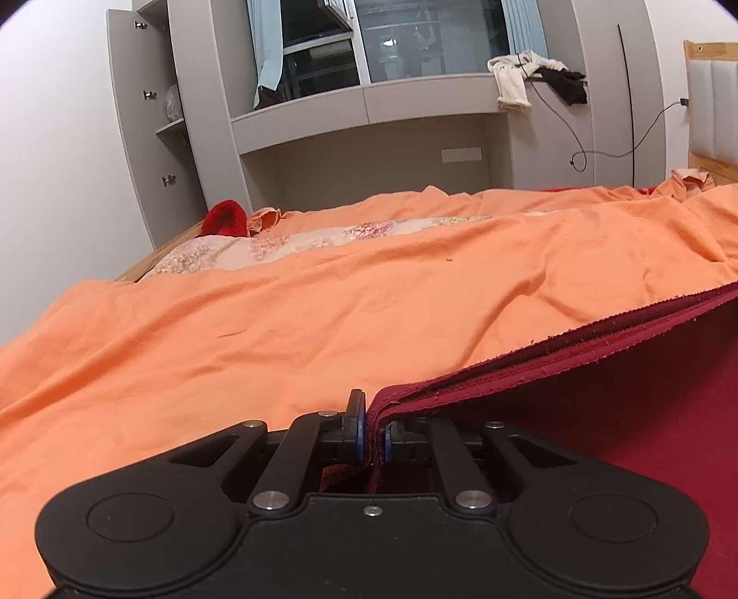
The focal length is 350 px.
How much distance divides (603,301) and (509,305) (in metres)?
0.106

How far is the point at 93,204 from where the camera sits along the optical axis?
1.195 m

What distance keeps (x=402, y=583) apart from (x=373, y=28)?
2.726 m

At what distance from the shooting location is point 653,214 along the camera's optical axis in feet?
1.437

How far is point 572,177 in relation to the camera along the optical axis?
1.437 metres

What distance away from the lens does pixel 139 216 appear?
151.7cm

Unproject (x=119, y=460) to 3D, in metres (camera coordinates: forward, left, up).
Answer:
(0.204, 0.211, -0.115)

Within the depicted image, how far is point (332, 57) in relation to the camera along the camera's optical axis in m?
1.850

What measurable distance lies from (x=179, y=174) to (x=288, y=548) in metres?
2.353

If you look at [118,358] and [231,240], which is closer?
[118,358]

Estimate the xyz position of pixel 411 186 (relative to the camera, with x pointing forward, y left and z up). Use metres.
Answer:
(2.091, -0.215, 0.854)

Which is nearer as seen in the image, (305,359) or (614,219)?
(305,359)

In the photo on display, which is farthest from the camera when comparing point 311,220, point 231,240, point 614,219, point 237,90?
point 237,90

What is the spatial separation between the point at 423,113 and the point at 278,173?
1.063 metres

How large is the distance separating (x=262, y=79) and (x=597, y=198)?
174.9 cm

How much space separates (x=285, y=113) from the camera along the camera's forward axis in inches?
57.07

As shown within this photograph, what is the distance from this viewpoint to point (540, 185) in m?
1.495

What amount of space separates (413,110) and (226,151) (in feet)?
3.275

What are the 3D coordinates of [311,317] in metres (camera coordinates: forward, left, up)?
(0.370, 0.073, 0.002)

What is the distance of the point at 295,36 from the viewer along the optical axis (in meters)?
1.725

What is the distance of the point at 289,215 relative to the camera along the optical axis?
1205 mm

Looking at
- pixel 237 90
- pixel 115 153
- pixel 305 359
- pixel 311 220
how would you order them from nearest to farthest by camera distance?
pixel 305 359
pixel 311 220
pixel 115 153
pixel 237 90

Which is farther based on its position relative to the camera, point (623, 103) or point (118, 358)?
point (623, 103)
